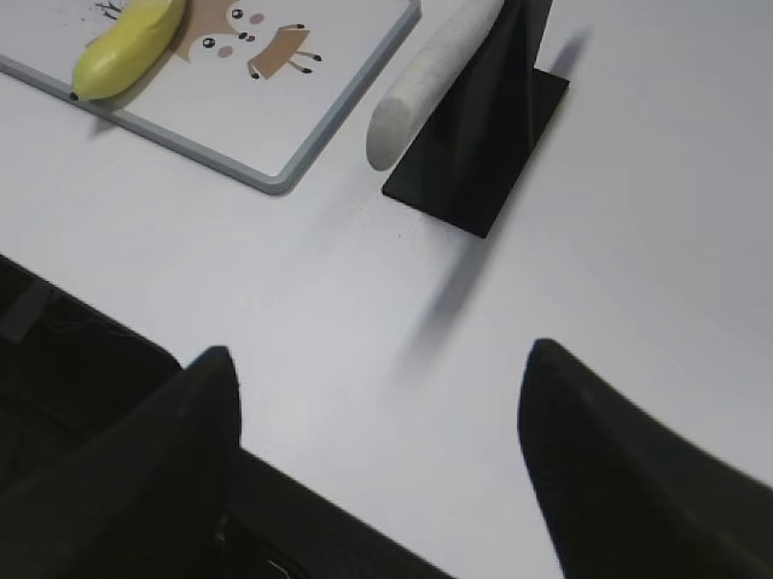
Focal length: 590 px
Aligning the fingers with the white handle, as seen in the wrist camera, takes a vertical move of 4.4 cm up.
Along the tool axis, the white handle sits beyond the tool tip by 15.9 cm.
The lateral correction needed for the white handle is to the right.
